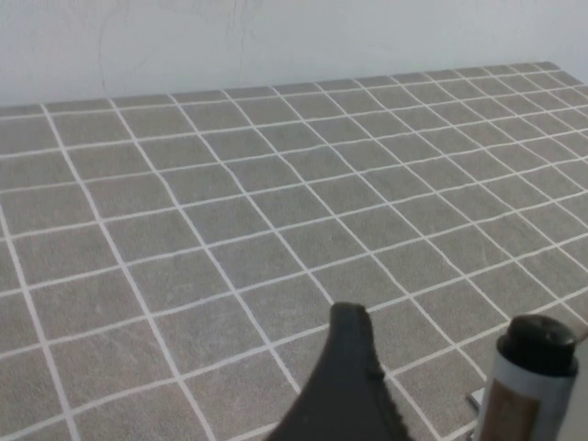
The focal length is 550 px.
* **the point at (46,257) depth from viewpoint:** 29.4 cm
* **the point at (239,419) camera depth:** 24.4 cm
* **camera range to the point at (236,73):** 47.3 cm
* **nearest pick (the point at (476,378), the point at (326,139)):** the point at (476,378)
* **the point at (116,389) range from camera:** 24.3 cm
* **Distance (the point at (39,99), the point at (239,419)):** 28.4 cm
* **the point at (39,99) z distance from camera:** 40.3 cm
